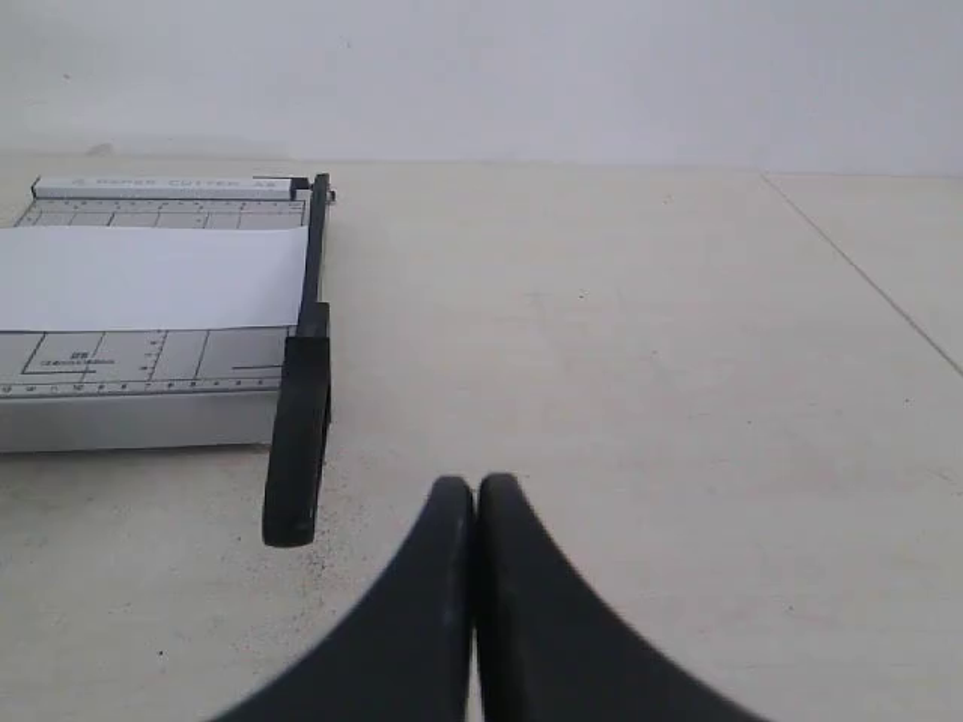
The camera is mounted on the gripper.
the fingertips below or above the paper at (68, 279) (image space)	below
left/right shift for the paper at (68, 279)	left 21 centimeters
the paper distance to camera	40 centimeters
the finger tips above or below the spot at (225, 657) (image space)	above
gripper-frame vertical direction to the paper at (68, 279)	down
